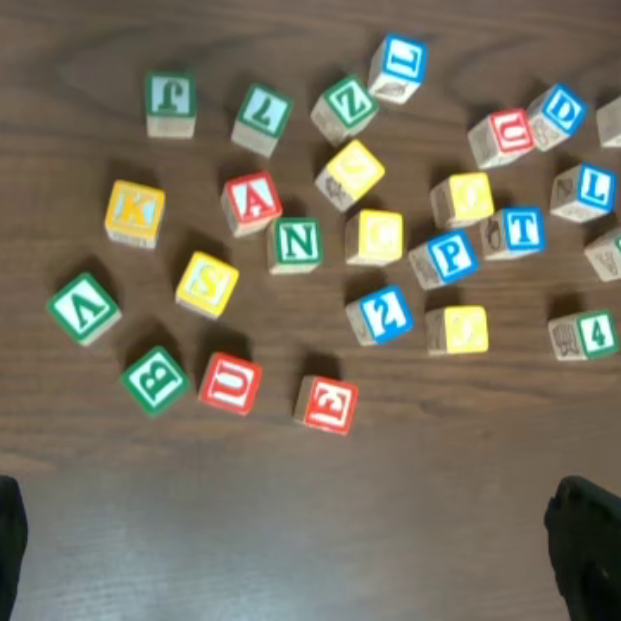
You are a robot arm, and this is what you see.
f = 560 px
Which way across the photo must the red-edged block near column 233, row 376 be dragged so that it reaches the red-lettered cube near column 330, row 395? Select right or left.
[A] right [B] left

[A] right

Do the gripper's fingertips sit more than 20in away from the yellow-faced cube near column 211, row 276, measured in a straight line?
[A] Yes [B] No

[B] No

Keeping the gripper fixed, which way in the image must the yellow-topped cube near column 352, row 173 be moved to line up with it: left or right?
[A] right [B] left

[B] left

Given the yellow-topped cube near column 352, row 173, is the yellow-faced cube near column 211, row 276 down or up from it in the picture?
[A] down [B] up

[A] down

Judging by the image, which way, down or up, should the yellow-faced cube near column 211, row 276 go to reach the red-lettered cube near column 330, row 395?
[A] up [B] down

[B] down

